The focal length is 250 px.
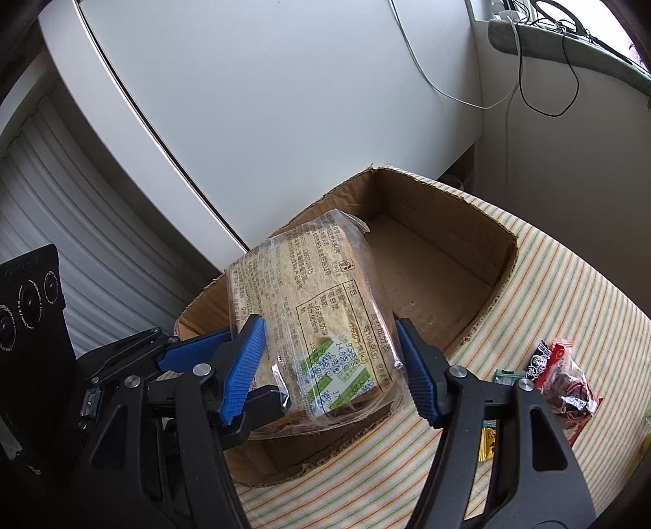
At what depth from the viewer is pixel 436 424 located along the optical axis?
5.9 cm

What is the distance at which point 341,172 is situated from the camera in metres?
0.317

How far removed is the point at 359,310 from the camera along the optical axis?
0.338 feet

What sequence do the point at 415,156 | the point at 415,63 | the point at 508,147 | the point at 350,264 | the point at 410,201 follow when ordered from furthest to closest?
1. the point at 508,147
2. the point at 415,156
3. the point at 415,63
4. the point at 410,201
5. the point at 350,264

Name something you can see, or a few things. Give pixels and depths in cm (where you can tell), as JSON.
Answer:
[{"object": "cardboard box", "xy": [447, 261], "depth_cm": 21.3}, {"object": "big white panel", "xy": [285, 102], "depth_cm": 22.3}, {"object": "bread pack", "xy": [326, 309], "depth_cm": 10.7}, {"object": "striped cloth", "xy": [549, 285]}]

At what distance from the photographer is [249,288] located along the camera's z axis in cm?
13.2

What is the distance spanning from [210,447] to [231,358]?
0.133 ft

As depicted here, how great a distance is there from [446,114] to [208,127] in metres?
0.417

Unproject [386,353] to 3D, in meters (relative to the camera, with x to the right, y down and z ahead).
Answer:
(0.024, 0.038, 0.093)

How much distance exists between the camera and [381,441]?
14.4 centimetres

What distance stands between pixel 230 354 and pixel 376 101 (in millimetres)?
336

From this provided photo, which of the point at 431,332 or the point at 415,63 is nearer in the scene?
the point at 431,332

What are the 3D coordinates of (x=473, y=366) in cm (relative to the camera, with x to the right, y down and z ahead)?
(11.2, 8.4, 15.5)

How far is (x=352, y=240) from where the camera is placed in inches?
4.91

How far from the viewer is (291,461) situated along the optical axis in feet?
0.486

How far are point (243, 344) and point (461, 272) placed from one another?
0.189 metres

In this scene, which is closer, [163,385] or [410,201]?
[163,385]

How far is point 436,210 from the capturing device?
8.07 inches
